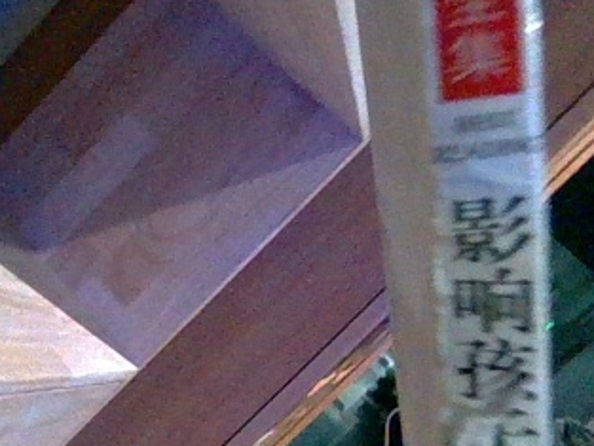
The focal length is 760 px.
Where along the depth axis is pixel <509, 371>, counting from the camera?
roughly 77mm

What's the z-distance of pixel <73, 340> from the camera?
roughly 635mm

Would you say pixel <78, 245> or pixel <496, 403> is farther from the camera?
pixel <78, 245>

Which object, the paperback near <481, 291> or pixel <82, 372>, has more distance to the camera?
pixel <82, 372>

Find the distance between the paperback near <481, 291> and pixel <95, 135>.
roughly 737mm

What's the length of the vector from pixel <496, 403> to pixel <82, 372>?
roughly 565mm

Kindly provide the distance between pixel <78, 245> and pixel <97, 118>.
roughly 135mm

